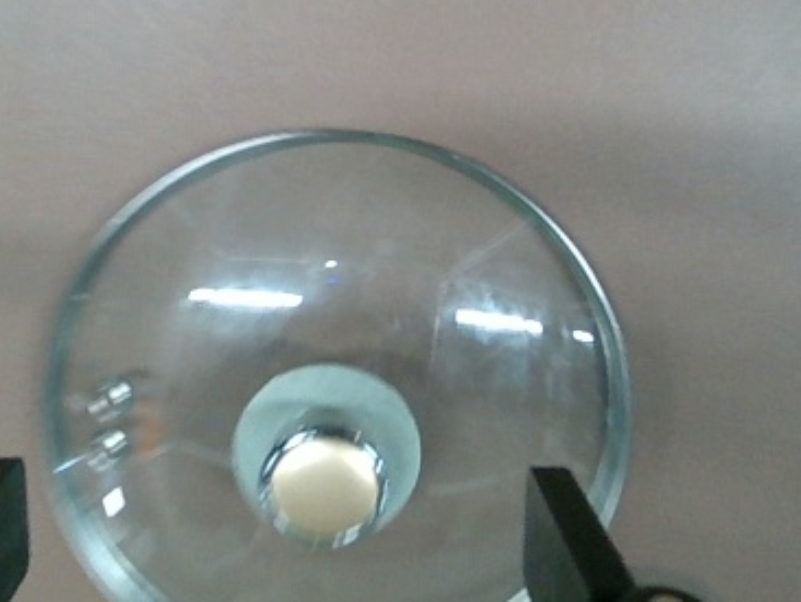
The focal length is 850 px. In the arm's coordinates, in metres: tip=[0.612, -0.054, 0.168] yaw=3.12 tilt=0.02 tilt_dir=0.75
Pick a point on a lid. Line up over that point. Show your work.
Lid: at (346, 294)
Where the gripper would land: (312, 298)
Offset right in the picture ≈ 0.014 m
Offset up in the picture ≈ 0.001 m
Picture right, in the arm's axes = (cos(yaw), sin(yaw)) = (cos(3.12), sin(3.12)) = (-1.000, 0.022)
Picture up, in the arm's axes = (-sin(yaw), cos(yaw)) = (-0.022, -1.000)
Move = offset right * picture right + offset up * picture up = 0.014 * (-1.000, 0.022) + 0.001 * (-0.022, -1.000) = (-0.014, -0.001) m
New position = tip + move = (0.612, -0.054) + (-0.014, -0.001) = (0.598, -0.055) m
Length of the move = sqrt((-0.014)^2 + (-0.001)^2) = 0.014 m
Lined up already (within 0.02 m)? 0.014 < 0.02, so yes
